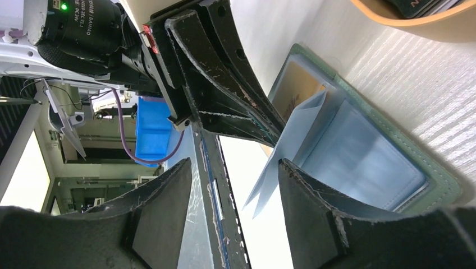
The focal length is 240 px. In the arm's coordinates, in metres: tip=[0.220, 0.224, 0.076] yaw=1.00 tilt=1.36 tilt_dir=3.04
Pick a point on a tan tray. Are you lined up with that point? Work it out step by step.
Tan tray: at (448, 26)
Going straight down, the gripper lands at: (313, 164)
Gap right in the image ≈ 0.099 m
Gap up in the image ≈ 0.041 m
Image right, in the arm's axes = (cos(yaw), sin(yaw)) = (cos(1.00), sin(1.00)) = (0.540, 0.841)
Image up, in the arm's axes = (-sin(yaw), cos(yaw)) = (-0.841, 0.540)
Move = gap right · image right + gap up · image up = 0.099 · (0.540, 0.841) + 0.041 · (-0.841, 0.540) = (0.019, 0.105) m
New position = tip + move = (0.220, 0.224) + (0.019, 0.105) = (0.239, 0.329) m
Length of the move = √(0.019² + 0.105²) = 0.107 m
Lined up (within 0.02 m)? 0.107 ≥ 0.02, so no
